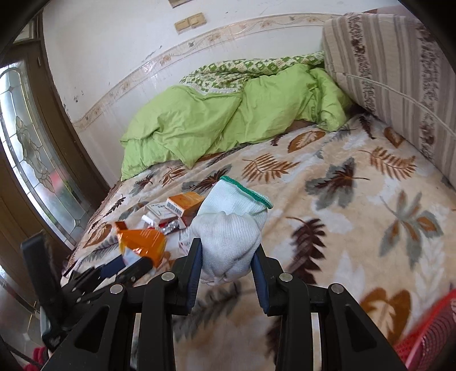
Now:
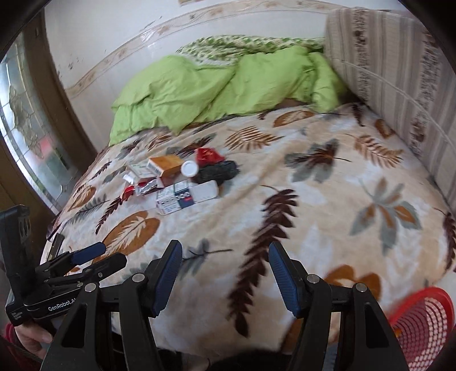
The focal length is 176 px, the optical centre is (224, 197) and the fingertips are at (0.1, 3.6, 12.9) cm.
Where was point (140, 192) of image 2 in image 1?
[162, 233]
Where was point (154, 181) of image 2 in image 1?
[175, 221]
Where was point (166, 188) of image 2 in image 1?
[188, 228]
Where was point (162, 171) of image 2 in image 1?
[182, 210]
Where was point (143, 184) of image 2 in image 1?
[163, 225]
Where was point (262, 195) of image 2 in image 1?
[289, 228]
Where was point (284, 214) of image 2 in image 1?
[314, 245]
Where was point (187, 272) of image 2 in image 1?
[220, 314]
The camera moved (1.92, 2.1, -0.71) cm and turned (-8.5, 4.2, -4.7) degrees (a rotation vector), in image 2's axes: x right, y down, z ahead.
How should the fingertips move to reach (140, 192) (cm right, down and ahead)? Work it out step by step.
In image 1: (162, 233)
Lens distortion: small
Corrected for the turn = (162, 233) rotated by (8.5, -4.2, 4.7) degrees = (147, 201)
Disparity in y = 201 - 192 = 9 px, too small to triangulate
Depth by eye ≈ 31.3 cm
Right of the camera ≈ -16.3 cm
Down from the camera ≈ -0.9 cm
From the fingertips = (right, down, depth) - fingertips = (-16.3, -0.9, 31.3) - (0.1, 3.6, 12.9) = (-16.4, -4.5, 18.4) cm
Would the fingertips close on that exact spot? no
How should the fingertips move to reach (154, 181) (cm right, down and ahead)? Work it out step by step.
In image 1: (175, 221)
Lens distortion: small
Corrected for the turn = (175, 221) rotated by (8.5, -4.2, 4.7) degrees = (160, 190)
Disparity in y = 190 - 181 = 9 px, too small to triangulate
Depth by eye ≈ 31.1 cm
Right of the camera ≈ -13.3 cm
Down from the camera ≈ -3.0 cm
From the fingertips = (right, down, depth) - fingertips = (-13.3, -3.0, 31.1) - (0.1, 3.6, 12.9) = (-13.4, -6.6, 18.2) cm
Would the fingertips close on that exact spot? no
